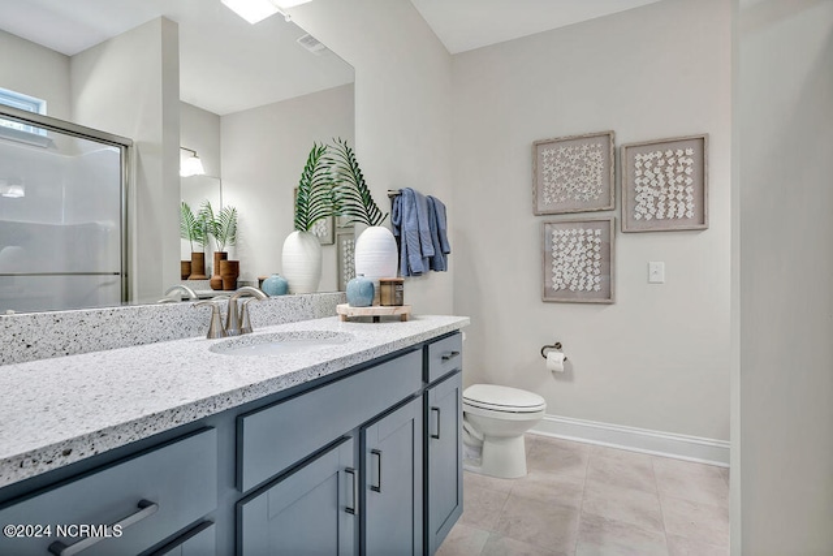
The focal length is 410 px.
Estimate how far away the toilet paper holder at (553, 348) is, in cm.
262.5
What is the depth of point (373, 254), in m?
1.751
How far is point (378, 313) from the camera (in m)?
1.553
